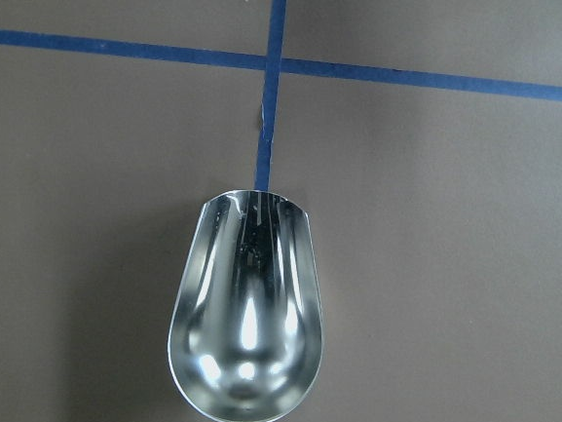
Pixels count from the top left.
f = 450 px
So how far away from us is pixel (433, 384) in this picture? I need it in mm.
approximately 330 millimetres

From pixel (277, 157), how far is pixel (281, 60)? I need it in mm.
approximately 68 millimetres

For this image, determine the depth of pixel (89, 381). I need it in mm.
approximately 315 millimetres

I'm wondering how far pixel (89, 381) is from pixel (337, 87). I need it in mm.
approximately 273 millimetres

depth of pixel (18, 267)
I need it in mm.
approximately 311 millimetres

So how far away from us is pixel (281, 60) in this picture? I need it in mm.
approximately 319 millimetres

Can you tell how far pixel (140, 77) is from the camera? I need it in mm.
approximately 313 millimetres

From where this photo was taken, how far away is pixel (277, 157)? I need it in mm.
approximately 320 millimetres

